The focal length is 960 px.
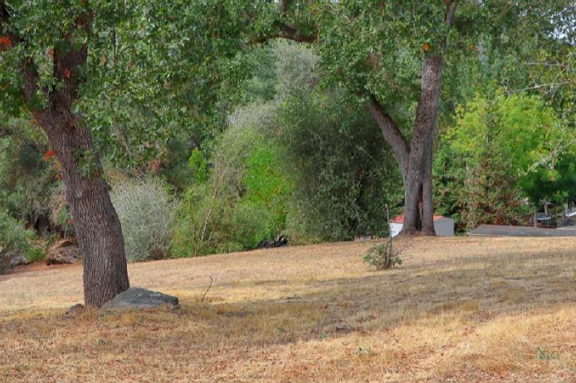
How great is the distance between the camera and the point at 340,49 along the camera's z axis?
1793cm

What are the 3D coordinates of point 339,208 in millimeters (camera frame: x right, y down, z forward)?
(1278, 413, 24395)

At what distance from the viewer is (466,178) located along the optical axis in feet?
121

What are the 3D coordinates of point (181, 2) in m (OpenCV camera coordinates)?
(-0.89, -1.57, 7.87)

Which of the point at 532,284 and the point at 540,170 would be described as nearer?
the point at 532,284

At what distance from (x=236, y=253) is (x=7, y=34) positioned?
1301 cm

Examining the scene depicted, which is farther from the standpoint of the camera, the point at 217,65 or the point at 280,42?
the point at 280,42

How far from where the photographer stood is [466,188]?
36908 mm

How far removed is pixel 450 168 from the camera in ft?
129

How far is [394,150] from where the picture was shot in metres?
22.5

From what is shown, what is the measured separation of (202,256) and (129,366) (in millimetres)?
14978

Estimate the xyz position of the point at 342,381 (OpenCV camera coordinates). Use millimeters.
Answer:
(394, 1385, 7205)

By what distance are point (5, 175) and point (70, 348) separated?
2457 cm

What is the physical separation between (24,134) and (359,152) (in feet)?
45.0

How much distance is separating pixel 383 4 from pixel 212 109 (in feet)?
6.85

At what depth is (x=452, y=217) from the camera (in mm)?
37649

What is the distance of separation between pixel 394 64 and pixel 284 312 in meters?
8.27

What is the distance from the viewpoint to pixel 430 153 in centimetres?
2178

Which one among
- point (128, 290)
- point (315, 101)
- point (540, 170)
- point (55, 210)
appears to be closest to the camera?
point (128, 290)

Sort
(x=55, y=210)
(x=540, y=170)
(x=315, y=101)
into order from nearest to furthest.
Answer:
(x=315, y=101), (x=55, y=210), (x=540, y=170)

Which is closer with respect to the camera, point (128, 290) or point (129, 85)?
point (129, 85)

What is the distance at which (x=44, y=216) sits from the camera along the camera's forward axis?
112 ft

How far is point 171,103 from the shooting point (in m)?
8.18
